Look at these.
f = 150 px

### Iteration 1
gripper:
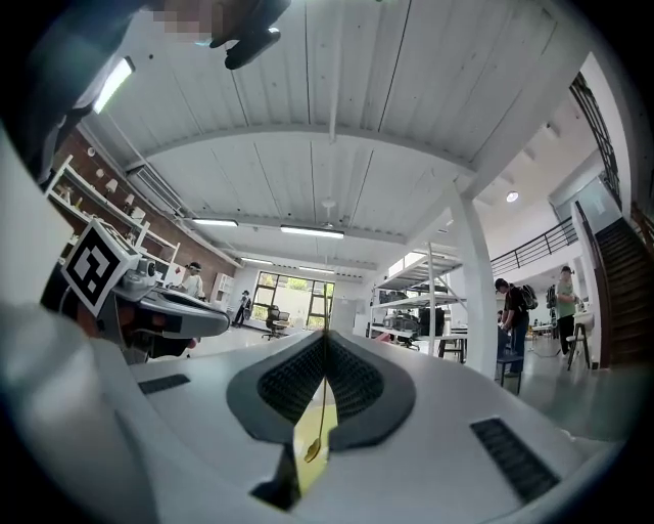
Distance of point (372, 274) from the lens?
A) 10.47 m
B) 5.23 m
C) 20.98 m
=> B
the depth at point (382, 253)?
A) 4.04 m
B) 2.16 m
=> A
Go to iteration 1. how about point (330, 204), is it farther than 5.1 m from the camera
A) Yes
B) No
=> B

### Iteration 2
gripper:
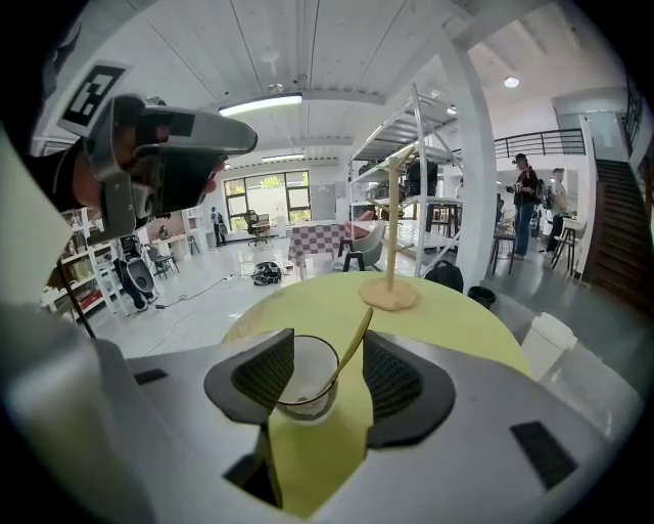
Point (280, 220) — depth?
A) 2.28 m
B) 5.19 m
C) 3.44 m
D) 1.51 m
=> B
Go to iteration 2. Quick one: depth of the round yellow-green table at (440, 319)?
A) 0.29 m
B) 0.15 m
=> A
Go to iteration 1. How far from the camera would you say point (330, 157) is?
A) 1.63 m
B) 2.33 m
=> A
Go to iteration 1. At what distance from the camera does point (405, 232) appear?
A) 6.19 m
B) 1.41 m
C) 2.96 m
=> C
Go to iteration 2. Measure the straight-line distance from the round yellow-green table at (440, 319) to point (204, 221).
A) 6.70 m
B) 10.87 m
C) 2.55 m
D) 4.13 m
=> A
